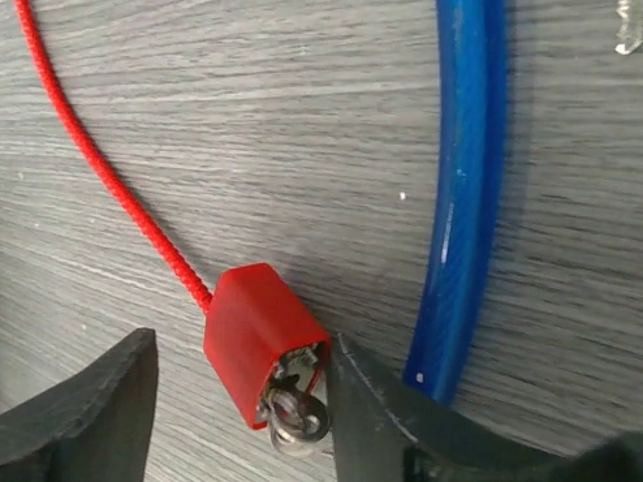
Q1. Compute the distance from the fingertips to the silver key at x=300, y=417.
A1. 24 mm

Q2. How far the fingers are from the small red lock at x=259, y=336?
A2. 14 mm

